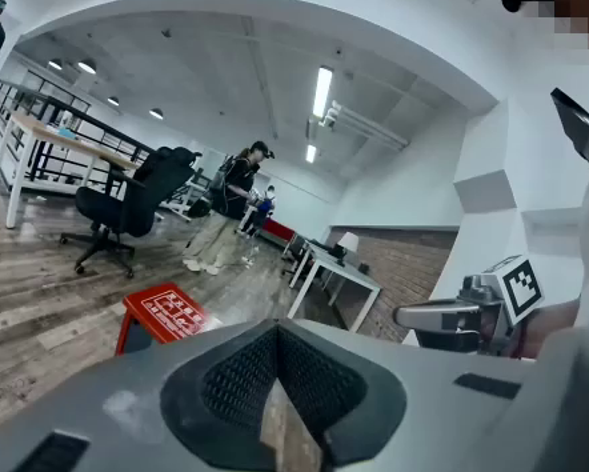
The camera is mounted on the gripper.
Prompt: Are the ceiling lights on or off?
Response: The ceiling lights are on.

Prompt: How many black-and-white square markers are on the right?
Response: There is one black-and-white square marker.

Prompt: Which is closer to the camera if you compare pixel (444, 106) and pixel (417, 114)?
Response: pixel (444, 106)

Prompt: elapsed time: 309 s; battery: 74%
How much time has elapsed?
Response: 309 seconds have elapsed.

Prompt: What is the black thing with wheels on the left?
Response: An office chair

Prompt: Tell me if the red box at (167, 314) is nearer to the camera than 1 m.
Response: Yes

